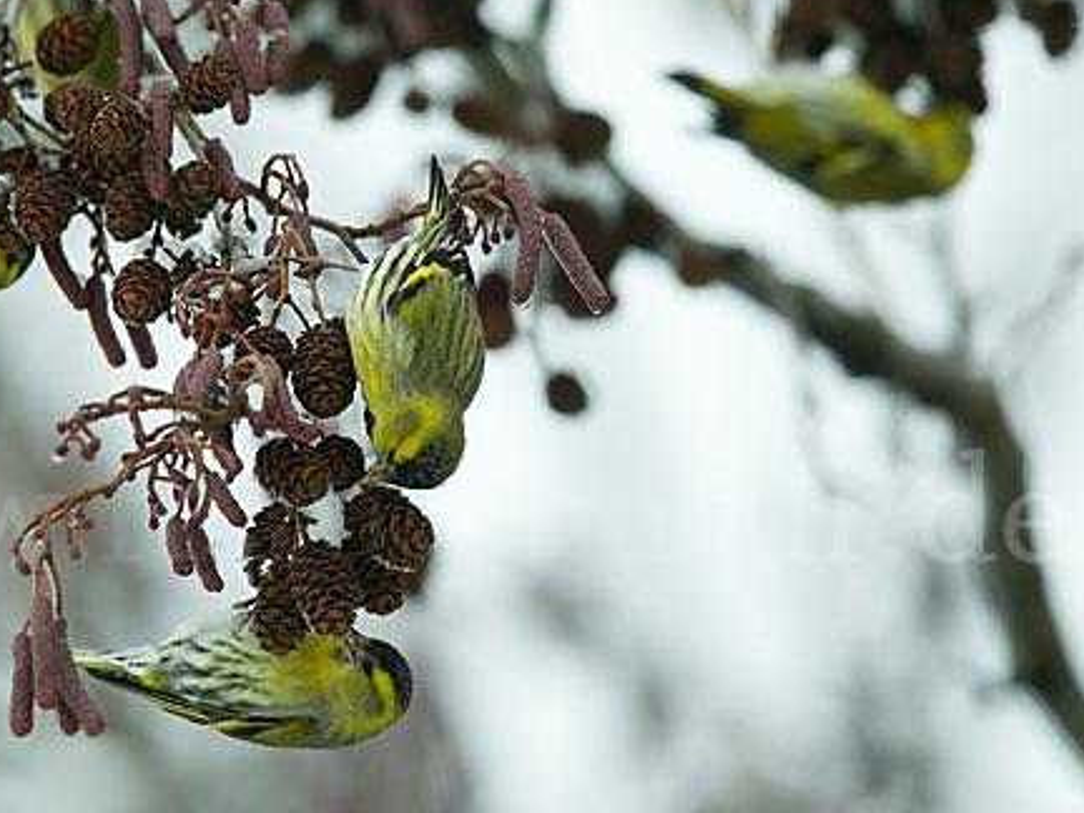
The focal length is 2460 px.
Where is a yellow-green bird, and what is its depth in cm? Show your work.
Pixel: (264, 683)
Edges: (76, 663), (407, 698)
Apparent size = sqrt((407 - 76)^2 + (698 - 663)^2) = 333 px
Real size ≈ 11.2 cm
Depth = focal length * real size / apparent size = 2460 * 11.2 / 333 = 82.7 cm
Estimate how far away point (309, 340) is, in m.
0.76
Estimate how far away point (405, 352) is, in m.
0.77
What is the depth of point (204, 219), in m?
0.78
